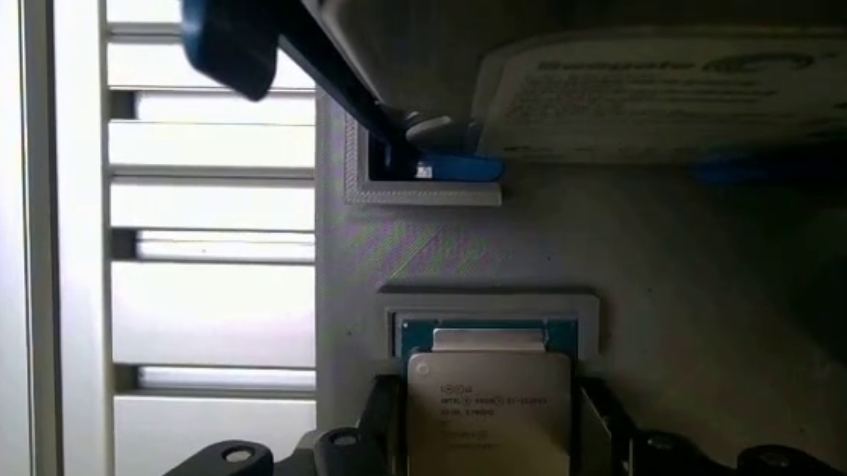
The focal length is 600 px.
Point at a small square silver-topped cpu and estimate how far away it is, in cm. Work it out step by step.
Pixel: (490, 414)
Edge pixels: (406, 423), (571, 423)
Span in pixels = 571 - 406 = 165 px
Actual span ~ 4.0 cm
Depth = focal length * actual span / span in pixels = 600 * 4.0 / 165 = 14.5 cm
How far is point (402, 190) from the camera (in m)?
0.123
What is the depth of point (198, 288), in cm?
17.1
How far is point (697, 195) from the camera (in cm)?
15.9
